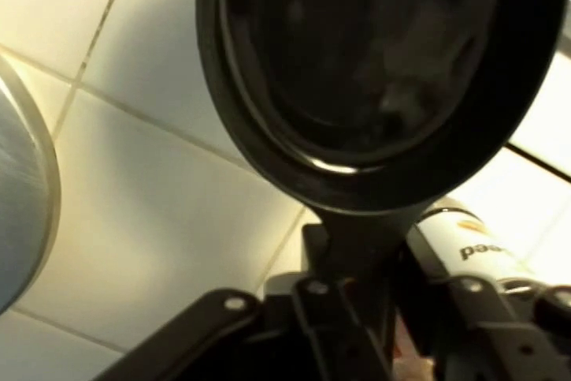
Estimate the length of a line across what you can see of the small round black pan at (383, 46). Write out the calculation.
Physical size ≈ 8.7 cm
Edges: (200, 59), (551, 59)
Size in pixels = 551 - 200 = 351 px
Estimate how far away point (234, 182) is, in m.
0.26
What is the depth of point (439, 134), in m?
0.17
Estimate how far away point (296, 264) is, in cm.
27.5
